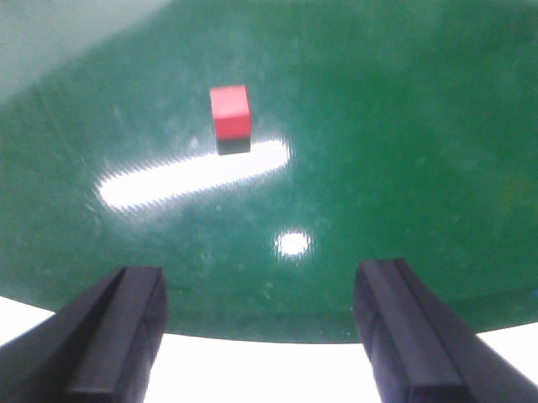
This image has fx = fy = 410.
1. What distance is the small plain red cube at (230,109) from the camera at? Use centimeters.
39.7 cm
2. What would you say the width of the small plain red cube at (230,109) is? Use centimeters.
3.4 cm
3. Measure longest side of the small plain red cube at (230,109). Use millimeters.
52 mm
